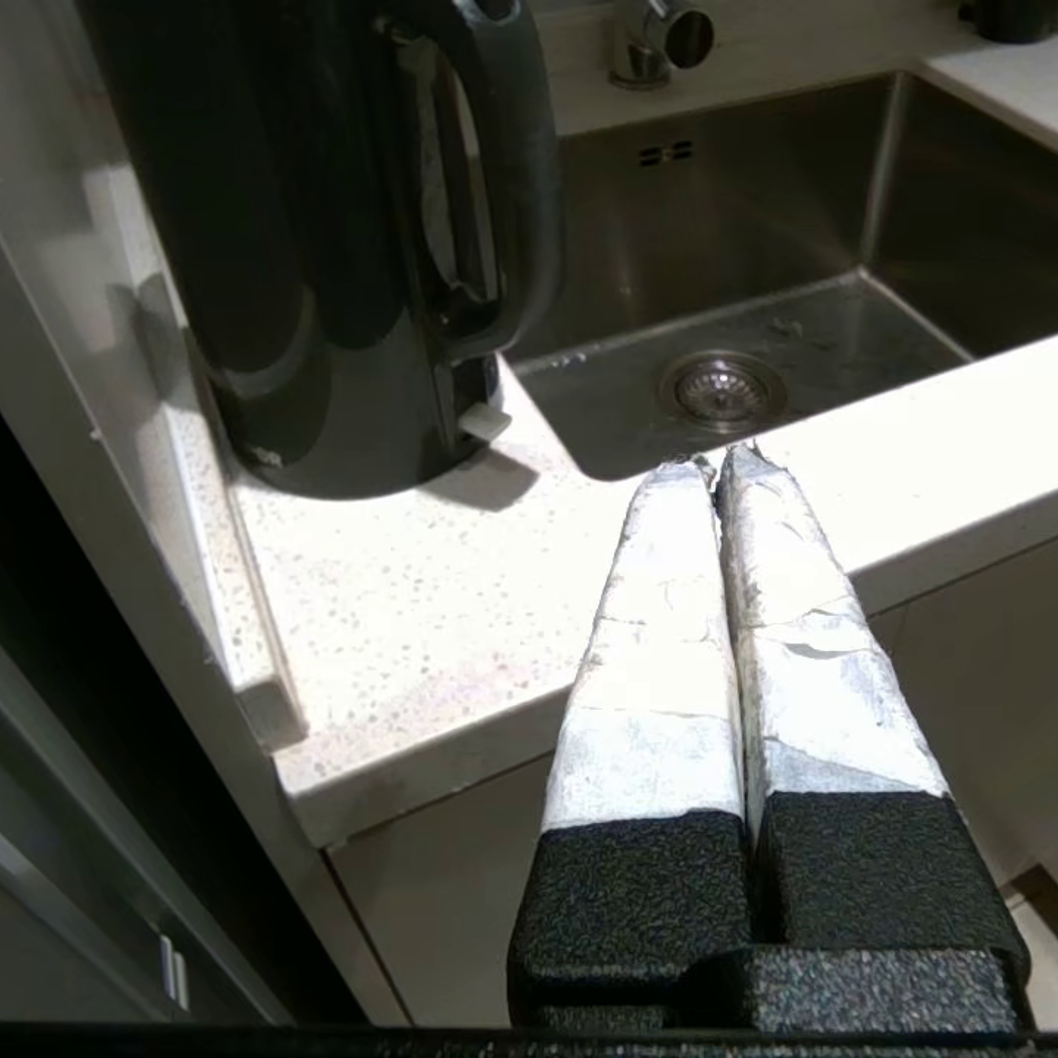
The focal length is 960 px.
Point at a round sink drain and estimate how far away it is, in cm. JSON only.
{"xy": [720, 387], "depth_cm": 88.1}
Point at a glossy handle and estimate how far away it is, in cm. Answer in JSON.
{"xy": [517, 119], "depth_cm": 32.0}
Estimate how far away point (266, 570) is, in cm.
42.3
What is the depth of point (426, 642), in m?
0.396
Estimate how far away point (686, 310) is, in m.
0.941
